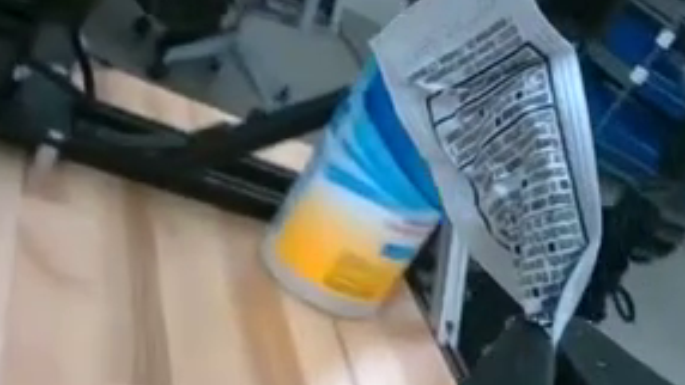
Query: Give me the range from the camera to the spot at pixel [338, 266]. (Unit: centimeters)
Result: 57.5cm
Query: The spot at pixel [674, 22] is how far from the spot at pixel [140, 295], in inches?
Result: 185.1in
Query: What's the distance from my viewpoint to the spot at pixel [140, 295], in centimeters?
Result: 50.8cm
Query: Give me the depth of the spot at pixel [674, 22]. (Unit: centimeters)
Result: 453.4cm
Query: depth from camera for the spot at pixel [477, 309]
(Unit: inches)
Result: 30.2in
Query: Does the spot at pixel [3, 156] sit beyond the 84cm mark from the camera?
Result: No
